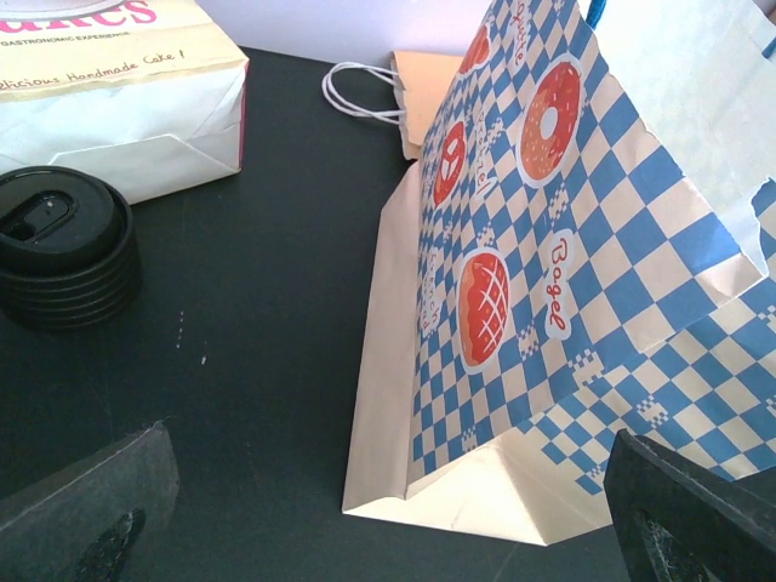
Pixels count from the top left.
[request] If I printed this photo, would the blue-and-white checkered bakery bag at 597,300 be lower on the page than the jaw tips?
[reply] No.
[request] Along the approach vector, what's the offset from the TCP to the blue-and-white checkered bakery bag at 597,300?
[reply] 5.7 centimeters from the fingertips.
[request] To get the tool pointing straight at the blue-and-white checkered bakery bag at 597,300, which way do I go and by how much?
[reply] Move the gripper 6.1 centimeters right and 0.8 centimeters up.
